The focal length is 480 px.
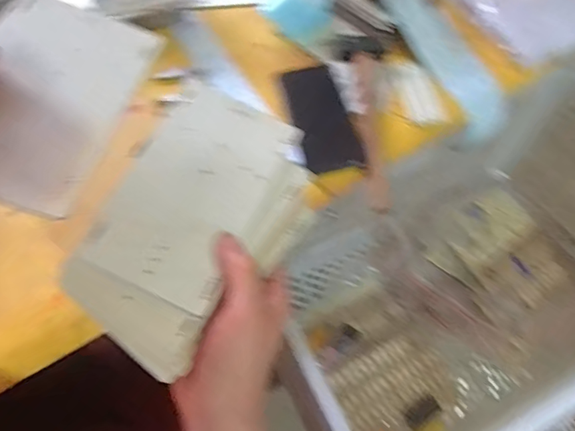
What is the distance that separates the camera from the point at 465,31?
64.1 cm

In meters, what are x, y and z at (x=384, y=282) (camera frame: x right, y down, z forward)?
(0.183, 0.127, 0.900)

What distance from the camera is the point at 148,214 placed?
0.337m

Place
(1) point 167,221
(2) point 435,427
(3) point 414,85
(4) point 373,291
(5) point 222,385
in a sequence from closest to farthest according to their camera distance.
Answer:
(5) point 222,385, (1) point 167,221, (3) point 414,85, (2) point 435,427, (4) point 373,291

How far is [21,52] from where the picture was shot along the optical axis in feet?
0.988

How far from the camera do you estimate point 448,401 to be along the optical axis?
821 mm

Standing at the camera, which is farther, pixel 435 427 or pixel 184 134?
pixel 435 427

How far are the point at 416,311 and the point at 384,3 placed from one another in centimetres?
52.3

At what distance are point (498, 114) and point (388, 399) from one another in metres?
0.483

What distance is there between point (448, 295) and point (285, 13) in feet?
1.814

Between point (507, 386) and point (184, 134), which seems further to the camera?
point (507, 386)

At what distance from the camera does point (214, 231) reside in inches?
13.59

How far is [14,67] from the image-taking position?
29.5 cm

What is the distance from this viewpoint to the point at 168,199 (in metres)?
0.345

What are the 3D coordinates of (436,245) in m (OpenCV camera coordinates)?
(0.275, 0.055, 0.879)

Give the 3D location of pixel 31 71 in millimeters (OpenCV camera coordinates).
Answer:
(-162, -91, 301)

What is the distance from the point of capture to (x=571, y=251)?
0.936 m

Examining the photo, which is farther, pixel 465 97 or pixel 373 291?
pixel 373 291

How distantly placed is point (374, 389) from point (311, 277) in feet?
0.783

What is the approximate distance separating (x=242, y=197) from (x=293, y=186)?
0.042m

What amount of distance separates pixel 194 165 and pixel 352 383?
56.2 cm

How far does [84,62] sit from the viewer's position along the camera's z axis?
1.060 ft

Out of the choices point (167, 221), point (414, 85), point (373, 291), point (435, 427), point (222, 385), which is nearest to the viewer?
point (222, 385)
